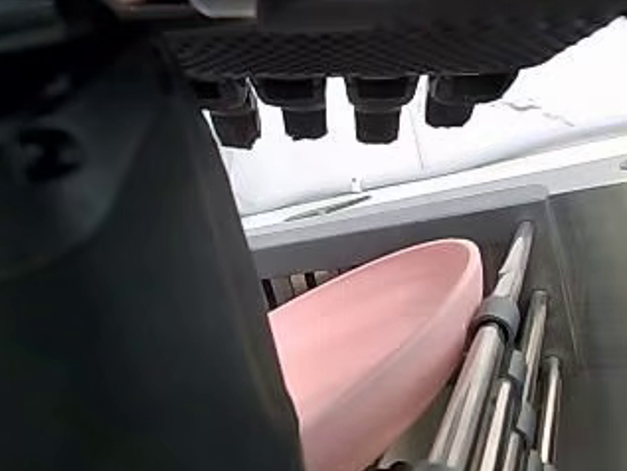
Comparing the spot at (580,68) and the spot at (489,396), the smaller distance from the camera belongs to the spot at (489,396).
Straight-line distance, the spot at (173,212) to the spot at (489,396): 95 mm.
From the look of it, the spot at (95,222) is 53 mm from the camera.
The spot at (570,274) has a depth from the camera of 238 mm.
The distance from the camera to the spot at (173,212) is 59 mm.
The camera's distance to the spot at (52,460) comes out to 56 mm.
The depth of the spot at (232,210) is 70 mm.
